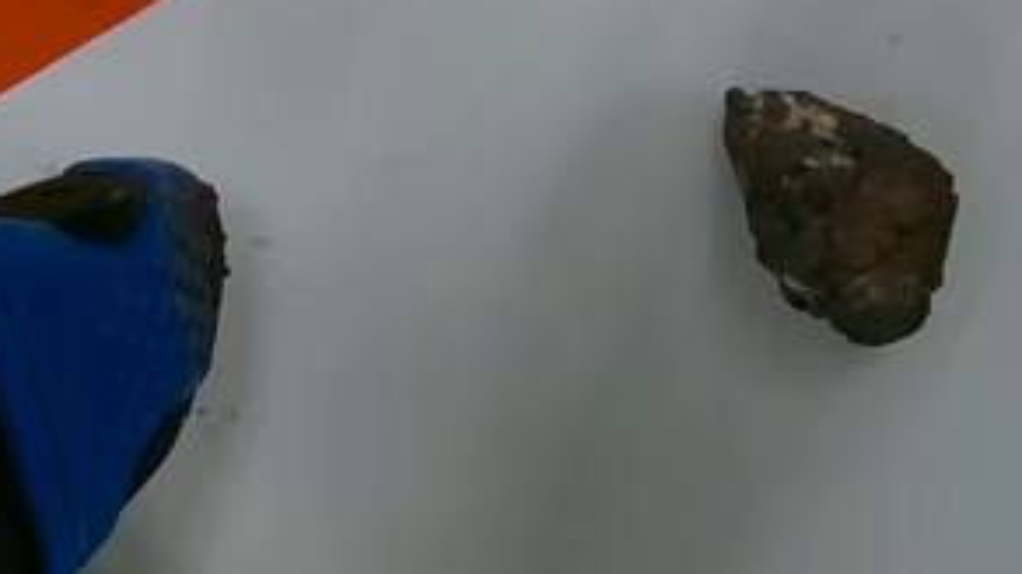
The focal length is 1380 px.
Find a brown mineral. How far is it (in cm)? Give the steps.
Position in the image: (848, 204)
Edge pixels: (739, 180), (943, 262)
Apparent size = √((943 − 739)² + (262 − 180)²) = 220 px
Actual size ≈ 2.0 cm
Distance = focal length × actual size ÷ apparent size = 1380 × 2.0 ÷ 220 = 12.5 cm
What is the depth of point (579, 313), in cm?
14.0
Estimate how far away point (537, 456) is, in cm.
14.5
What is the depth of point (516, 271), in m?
0.14
